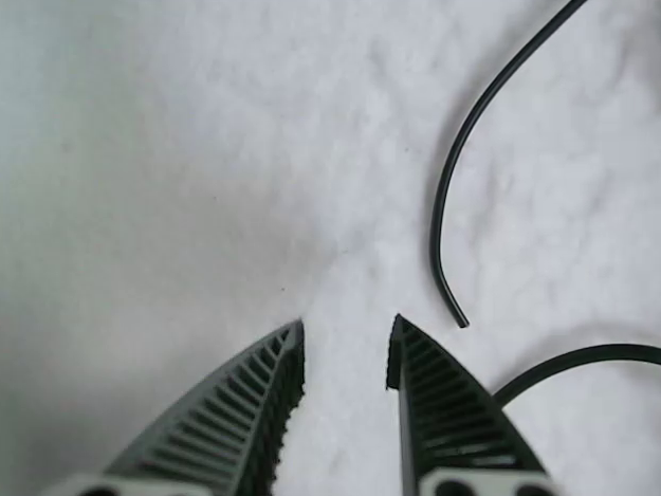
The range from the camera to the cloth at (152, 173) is 0.164 m.
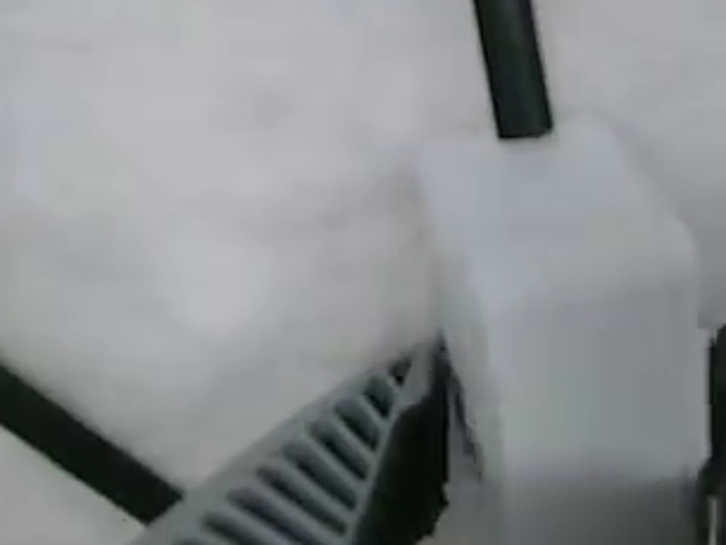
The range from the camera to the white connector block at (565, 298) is 0.098 m.
